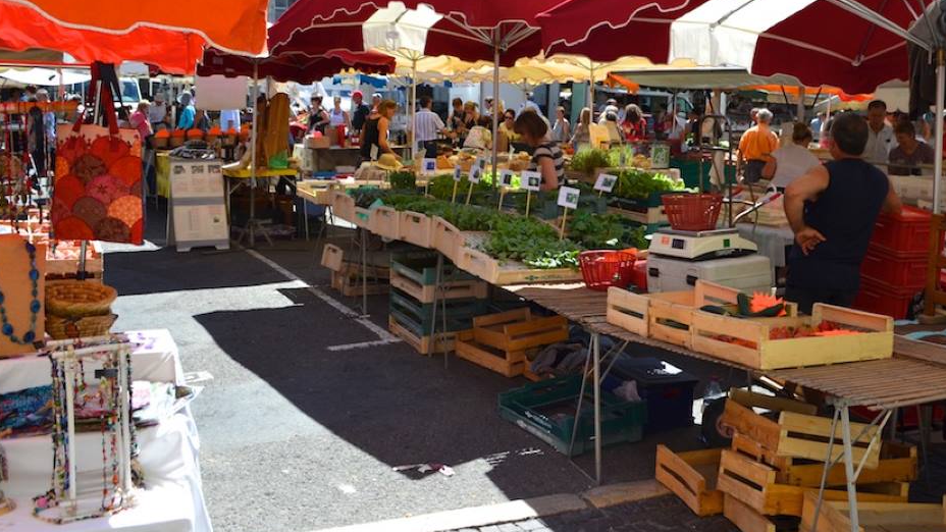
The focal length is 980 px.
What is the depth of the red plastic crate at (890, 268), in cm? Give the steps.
Opposite edges: (863, 264), (926, 272)
Actual size ~ 34.3 cm
Size in pixels = sqrt((926 - 863)**2 + (272 - 264)**2) = 64 px
Depth = focal length * actual size / size in pixels = 980 * 34.3 / 64 = 525.2 cm
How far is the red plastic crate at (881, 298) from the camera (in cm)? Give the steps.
Opposite edges: (857, 292), (910, 307)
Actual size ~ 29.8 cm
Size in pixels = sqrt((910 - 857)**2 + (307 - 292)**2) = 55 px
Depth = focal length * actual size / size in pixels = 980 * 29.8 / 55 = 531.0 cm
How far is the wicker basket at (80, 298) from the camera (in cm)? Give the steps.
Opposite edges: (44, 296), (117, 297)
Actual size ~ 30.1 cm
Size in pixels = sqrt((117 - 44)**2 + (297 - 296)**2) = 73 px
Depth = focal length * actual size / size in pixels = 980 * 30.1 / 73 = 404.1 cm
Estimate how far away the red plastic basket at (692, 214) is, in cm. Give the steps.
Opposite edges: (663, 211), (721, 211)
Actual size ~ 34.4 cm
Size in pixels = 721 - 663 = 58 px
Depth = focal length * actual size / size in pixels = 980 * 34.4 / 58 = 581.2 cm
